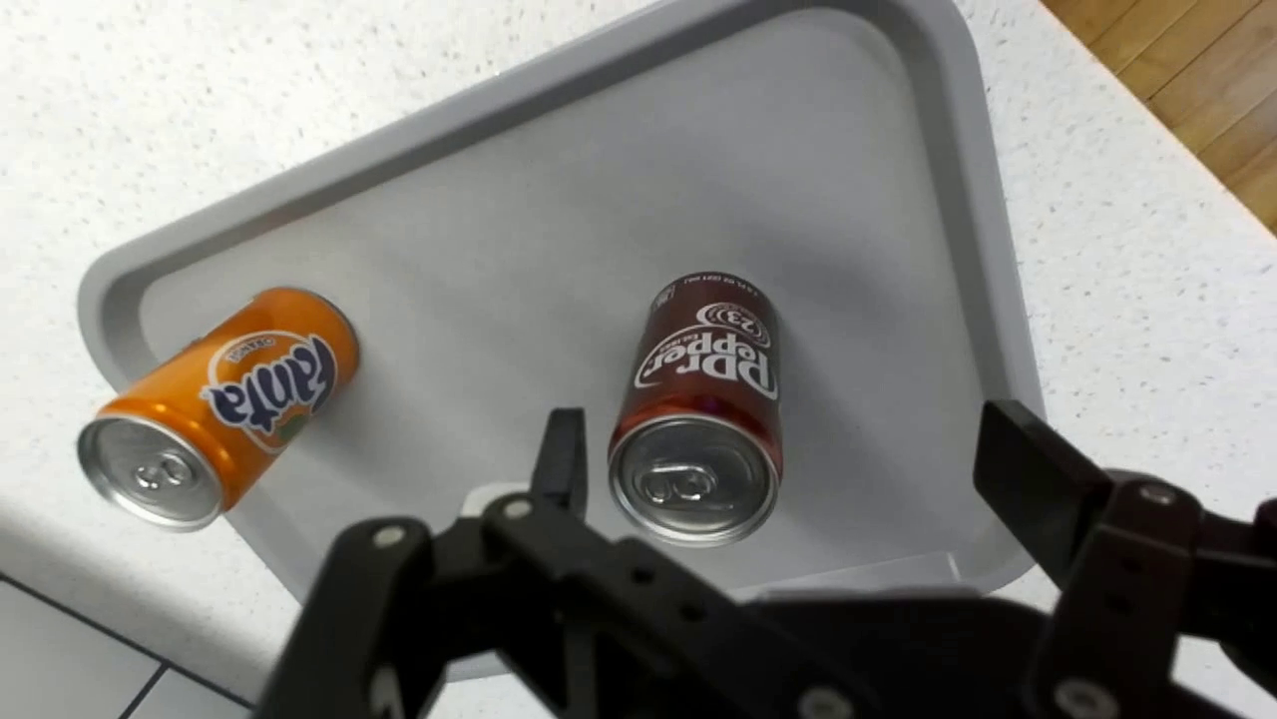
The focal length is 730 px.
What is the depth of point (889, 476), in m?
0.35
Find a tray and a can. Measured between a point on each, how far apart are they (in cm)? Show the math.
Tray: pixel (746, 138), depth ≈ 27.7 cm
Can: pixel (184, 440), depth ≈ 25.4 cm
Offset in the image plane ≈ 22.9 cm
Depth offset = 27.7 - 25.4 = 2.3 cm
Straight-line distance = sqrt(offset in the image plane^2 + depth offset^2) = sqrt(22.9^2 + 2.3^2) = 23.0 cm
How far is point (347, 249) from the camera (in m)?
0.33
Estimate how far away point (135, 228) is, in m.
0.34
